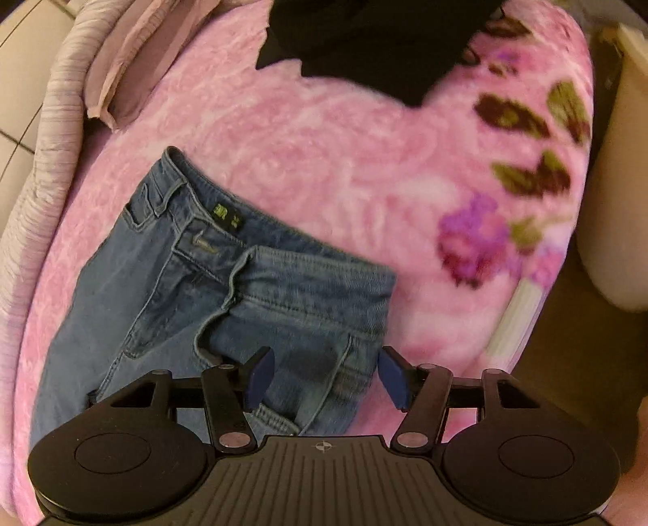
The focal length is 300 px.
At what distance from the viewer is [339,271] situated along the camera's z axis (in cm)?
17.2

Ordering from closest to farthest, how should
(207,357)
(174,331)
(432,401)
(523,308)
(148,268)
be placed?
1. (432,401)
2. (523,308)
3. (207,357)
4. (174,331)
5. (148,268)

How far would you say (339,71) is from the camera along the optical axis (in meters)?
0.240

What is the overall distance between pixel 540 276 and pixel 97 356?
1.407 feet

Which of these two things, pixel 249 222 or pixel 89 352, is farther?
pixel 89 352

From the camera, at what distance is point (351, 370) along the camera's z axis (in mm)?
163

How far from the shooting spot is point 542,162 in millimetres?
155

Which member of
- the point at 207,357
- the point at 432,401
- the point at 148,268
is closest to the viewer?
the point at 432,401

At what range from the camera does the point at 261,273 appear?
20.1cm

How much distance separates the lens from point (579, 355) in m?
0.546

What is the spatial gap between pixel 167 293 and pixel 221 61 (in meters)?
0.412

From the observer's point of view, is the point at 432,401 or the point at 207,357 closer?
the point at 432,401

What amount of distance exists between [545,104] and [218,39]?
0.593 m

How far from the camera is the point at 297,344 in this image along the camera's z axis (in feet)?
0.592

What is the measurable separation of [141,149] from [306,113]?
0.335 meters

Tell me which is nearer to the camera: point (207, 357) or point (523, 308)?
point (523, 308)

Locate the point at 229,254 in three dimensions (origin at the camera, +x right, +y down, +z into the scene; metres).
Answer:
(-0.073, -0.020, 0.223)

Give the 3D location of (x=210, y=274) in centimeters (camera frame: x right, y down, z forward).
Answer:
(-8.9, -0.5, 22.6)

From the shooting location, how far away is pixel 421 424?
2.49 inches

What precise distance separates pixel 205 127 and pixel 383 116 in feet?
0.794

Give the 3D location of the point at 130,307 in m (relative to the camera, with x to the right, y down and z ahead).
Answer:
(-0.202, 0.028, 0.267)

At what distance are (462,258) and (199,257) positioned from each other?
0.647ft

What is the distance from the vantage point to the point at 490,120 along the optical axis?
17.6 cm
